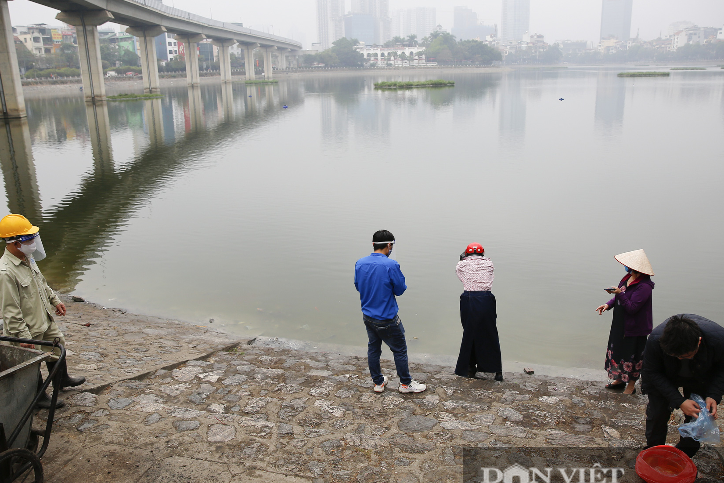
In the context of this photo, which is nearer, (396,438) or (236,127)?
(396,438)

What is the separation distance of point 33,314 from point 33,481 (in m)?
1.45

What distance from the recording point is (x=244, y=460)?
12.8 feet

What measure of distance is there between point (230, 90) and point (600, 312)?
7065 cm

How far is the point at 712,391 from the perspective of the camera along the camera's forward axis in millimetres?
3502

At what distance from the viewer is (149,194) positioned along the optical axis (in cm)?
1617

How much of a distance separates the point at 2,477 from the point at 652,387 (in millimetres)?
4302

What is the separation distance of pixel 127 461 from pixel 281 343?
3.29m

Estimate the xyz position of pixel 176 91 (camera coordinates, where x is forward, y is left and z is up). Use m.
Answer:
(68.00, 24.37, 19.75)

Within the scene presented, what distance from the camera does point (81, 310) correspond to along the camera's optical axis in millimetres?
8008

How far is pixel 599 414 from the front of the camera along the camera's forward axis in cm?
475

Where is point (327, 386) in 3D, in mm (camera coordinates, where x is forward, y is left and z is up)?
(5374, 355, -1496)

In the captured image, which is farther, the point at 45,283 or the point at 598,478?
the point at 45,283

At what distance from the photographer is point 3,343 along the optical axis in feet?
13.4

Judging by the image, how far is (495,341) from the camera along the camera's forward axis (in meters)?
5.55

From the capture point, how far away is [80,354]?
5910mm

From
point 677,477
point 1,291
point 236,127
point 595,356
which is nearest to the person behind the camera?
point 677,477

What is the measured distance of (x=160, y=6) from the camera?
5462cm

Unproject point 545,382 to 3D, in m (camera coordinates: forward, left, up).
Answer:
(5.66, -1.98, -1.52)

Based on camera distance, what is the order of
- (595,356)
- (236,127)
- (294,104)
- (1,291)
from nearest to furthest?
(1,291), (595,356), (236,127), (294,104)

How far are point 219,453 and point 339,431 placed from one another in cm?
99

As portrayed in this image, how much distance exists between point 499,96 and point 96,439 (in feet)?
168

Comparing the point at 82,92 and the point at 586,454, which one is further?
the point at 82,92
